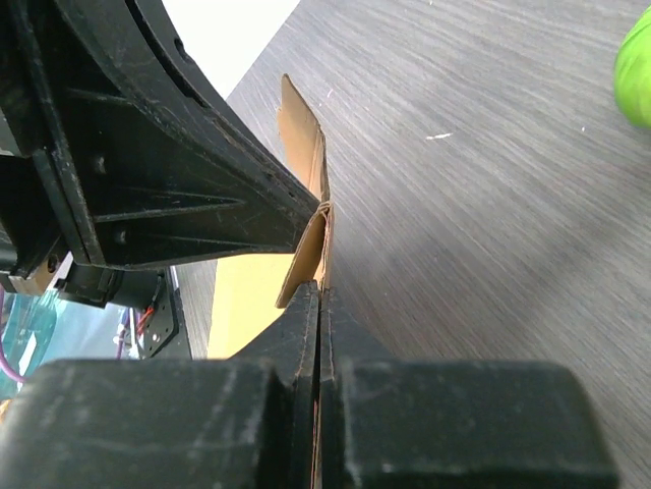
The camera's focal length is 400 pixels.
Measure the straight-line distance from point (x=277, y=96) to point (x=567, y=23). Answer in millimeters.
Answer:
367
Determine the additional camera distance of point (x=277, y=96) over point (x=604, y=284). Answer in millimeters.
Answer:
334
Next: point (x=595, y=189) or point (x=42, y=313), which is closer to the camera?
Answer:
point (x=595, y=189)
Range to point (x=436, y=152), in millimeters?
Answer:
345
